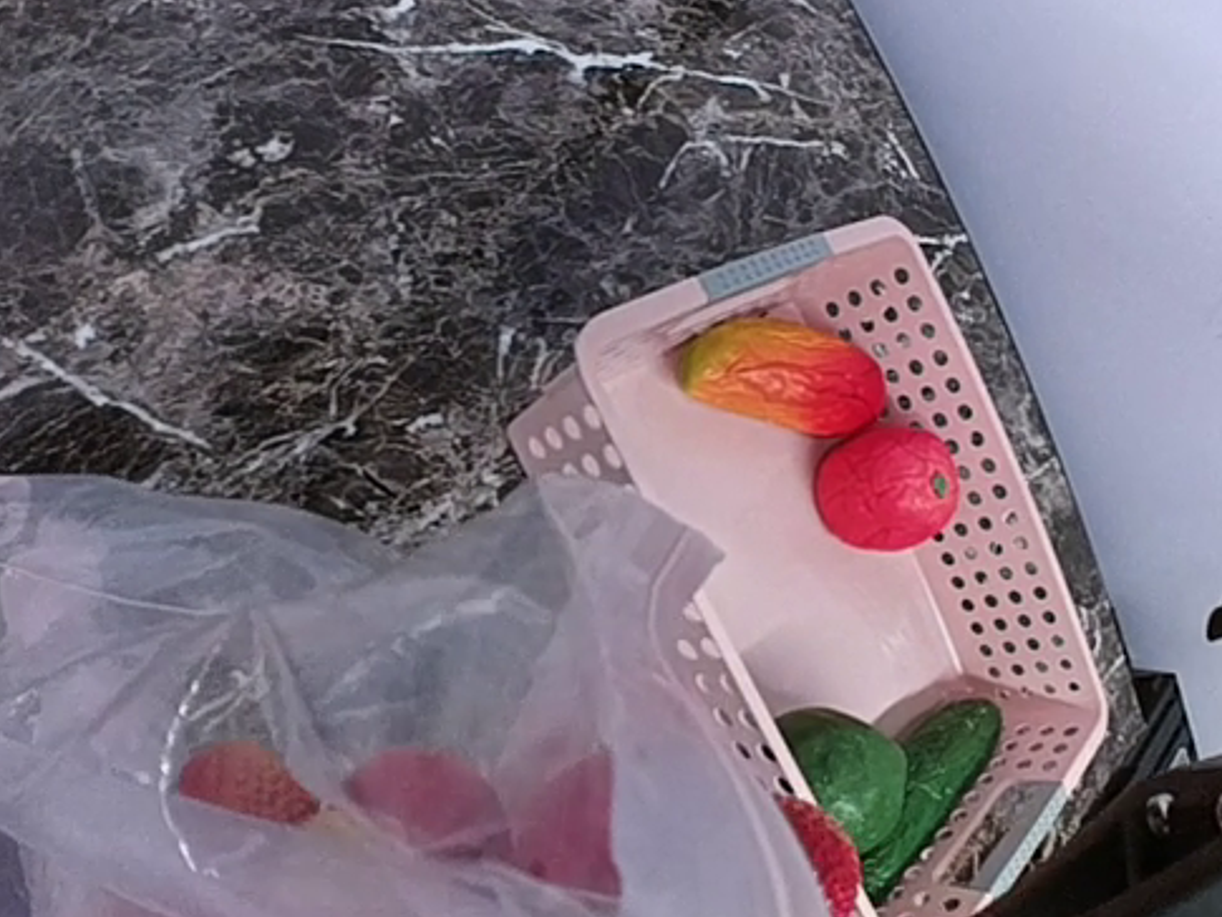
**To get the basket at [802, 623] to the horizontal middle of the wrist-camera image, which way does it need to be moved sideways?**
left

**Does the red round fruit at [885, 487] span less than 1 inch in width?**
no

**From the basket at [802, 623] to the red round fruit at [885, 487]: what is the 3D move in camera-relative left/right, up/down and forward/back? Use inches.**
1.5 inches to the right, 2.6 inches up, 0.7 inches back

